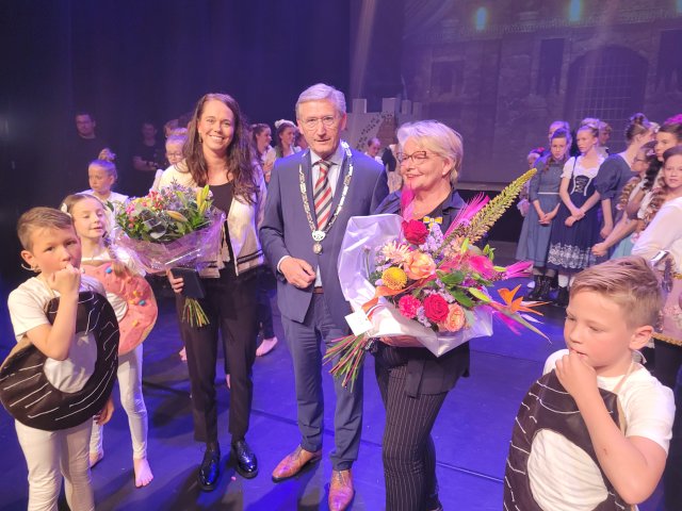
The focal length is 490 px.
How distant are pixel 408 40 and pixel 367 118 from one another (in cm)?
163

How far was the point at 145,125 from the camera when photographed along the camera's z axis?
5938mm

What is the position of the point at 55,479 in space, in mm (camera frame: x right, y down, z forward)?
(-987, 777, 1692)

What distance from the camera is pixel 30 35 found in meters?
5.23

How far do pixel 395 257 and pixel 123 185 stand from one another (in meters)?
5.26

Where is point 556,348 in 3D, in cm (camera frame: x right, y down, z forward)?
(172, 74, 389)

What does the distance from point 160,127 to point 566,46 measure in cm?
648

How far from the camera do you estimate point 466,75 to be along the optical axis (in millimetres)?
8742

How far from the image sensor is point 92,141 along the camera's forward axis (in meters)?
5.21

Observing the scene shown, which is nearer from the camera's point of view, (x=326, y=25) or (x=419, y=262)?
(x=419, y=262)

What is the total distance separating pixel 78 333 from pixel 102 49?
17.7 ft

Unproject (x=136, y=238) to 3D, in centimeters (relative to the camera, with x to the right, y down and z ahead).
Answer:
(-79, -6, 189)

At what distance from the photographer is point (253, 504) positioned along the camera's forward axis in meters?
2.15

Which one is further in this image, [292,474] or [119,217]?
[292,474]

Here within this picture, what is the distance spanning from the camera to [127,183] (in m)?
5.84

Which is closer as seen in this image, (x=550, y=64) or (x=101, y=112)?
(x=101, y=112)

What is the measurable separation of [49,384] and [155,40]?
5909 mm

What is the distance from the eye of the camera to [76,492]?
5.86 feet

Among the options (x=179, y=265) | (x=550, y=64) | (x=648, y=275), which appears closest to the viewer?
(x=648, y=275)

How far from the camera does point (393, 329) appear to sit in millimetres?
1438

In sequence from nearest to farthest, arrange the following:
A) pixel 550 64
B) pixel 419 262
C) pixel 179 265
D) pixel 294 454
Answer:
1. pixel 419 262
2. pixel 179 265
3. pixel 294 454
4. pixel 550 64

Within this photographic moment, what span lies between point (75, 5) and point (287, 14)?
359 cm

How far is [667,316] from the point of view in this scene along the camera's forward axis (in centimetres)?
218
